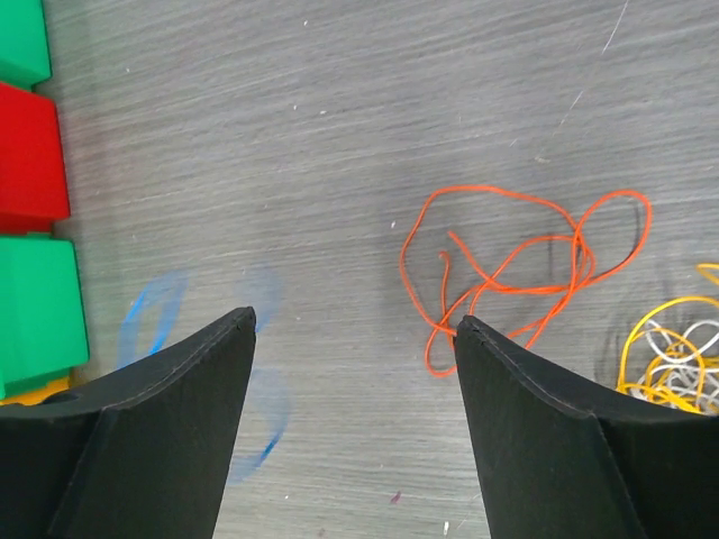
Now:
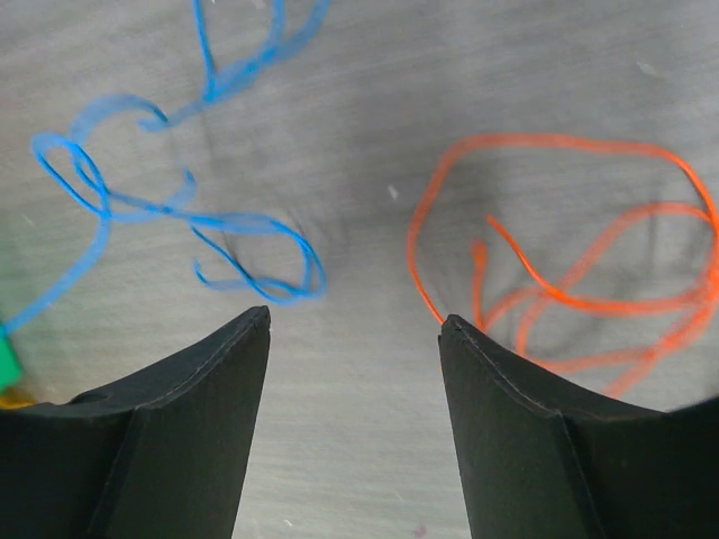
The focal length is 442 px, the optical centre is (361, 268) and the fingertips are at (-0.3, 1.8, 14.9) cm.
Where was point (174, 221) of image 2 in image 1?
[242, 238]
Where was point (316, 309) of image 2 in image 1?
[331, 304]
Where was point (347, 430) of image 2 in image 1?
[345, 404]
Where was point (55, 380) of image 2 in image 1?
[112, 365]
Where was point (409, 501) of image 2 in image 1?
[388, 468]
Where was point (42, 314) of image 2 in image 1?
[122, 310]
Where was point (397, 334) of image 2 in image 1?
[389, 323]
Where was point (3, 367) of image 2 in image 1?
[77, 352]
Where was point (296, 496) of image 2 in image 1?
[296, 468]
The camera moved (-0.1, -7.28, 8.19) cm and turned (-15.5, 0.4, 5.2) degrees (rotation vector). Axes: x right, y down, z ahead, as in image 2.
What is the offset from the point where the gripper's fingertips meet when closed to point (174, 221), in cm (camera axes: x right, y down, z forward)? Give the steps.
Match in image 1: (242, 238)
Lens distortion: small
Without the rotation = (242, 238) rotated by (15.5, -0.4, -5.2) degrees = (224, 125)
Shift in y = 125 - 221 = -96 px
Pixels from centre = 125 - 268 = -143 px
Depth = (focal length · move down - pixels from centre · move ahead) / shift = (442 · (-7.28) - (-143) · 8.19) / (-96) = (-3217.76 - (-1171.17)) / (-96) = -2046.59 / (-96) = 21.3 cm
Right of the camera = (x - centre x) · depth / focal length = (174 - 361) · 21.3 / 442 = -9.0 cm
Down from the camera = (y - centre y) · depth / focal length = (221 - 268) · 21.3 / 442 = -2.3 cm
Offset = (right, down, depth) - fingertips = (-9.0, -2.3, 21.3) - (-0.3, 1.8, 14.9) = (-8.7, -4.1, 6.4) cm
Would closing now pinch that exact spot? no
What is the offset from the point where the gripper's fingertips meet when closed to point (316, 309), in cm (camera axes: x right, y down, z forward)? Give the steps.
Match in image 1: (331, 304)
Lens distortion: small
Without the rotation = (331, 304) rotated by (15.5, -0.4, -5.2) degrees = (325, 186)
Shift in y = 186 - 309 = -123 px
Pixels from centre = 186 - 268 = -82 px
Depth = (focal length · move down - pixels from centre · move ahead) / shift = (442 · (-7.28) - (-82) · 8.19) / (-123) = (-3217.76 - (-671.58)) / (-123) = -2546.18 / (-123) = 20.7 cm
Right of the camera = (x - centre x) · depth / focal length = (316 - 361) · 20.7 / 442 = -2.1 cm
Down from the camera = (y - centre y) · depth / focal length = (309 - 268) · 20.7 / 442 = 1.9 cm
Offset = (right, down, depth) - fingertips = (-2.1, 1.9, 20.7) - (-0.3, 1.8, 14.9) = (-1.8, 0.1, 5.8) cm
Would closing now pinch that exact spot? no
